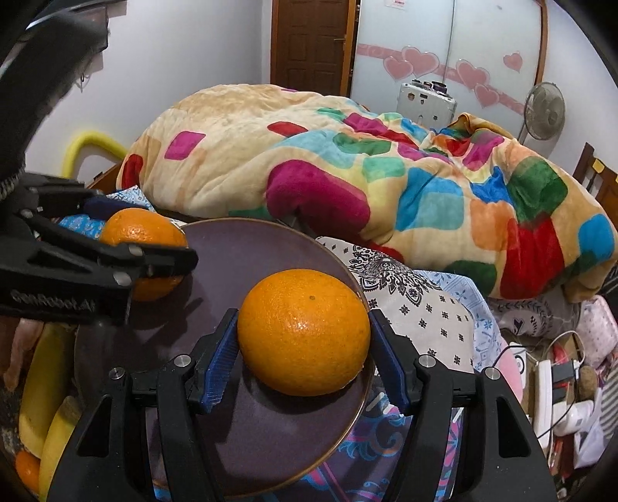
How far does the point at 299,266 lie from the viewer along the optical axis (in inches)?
6.61

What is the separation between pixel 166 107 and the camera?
45.93 inches

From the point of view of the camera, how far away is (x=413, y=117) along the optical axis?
1.19 metres

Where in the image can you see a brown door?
[309,43]

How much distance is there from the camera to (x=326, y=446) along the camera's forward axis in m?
0.08

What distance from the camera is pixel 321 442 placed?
8.4cm

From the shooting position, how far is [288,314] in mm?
94

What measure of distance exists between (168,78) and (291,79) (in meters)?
1.43

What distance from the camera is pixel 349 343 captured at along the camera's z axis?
0.299 ft

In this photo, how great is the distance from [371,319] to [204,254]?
13.2 cm

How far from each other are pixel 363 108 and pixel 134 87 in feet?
4.16

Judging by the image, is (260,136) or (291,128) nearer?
(260,136)

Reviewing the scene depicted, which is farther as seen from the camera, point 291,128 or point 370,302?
point 291,128

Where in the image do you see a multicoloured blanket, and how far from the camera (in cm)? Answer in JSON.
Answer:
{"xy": [348, 174], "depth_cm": 35.6}

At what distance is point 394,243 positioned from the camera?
1.121ft

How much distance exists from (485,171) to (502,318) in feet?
1.20

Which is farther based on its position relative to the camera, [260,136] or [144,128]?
[144,128]

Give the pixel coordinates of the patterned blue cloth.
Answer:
[371, 463]

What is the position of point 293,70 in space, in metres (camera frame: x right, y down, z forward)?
(-0.091, -1.945, 1.948)

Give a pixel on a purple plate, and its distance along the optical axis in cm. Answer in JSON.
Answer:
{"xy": [240, 263], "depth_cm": 17.3}

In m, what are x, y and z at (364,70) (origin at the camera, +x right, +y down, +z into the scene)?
(0.469, -1.391, 1.341)
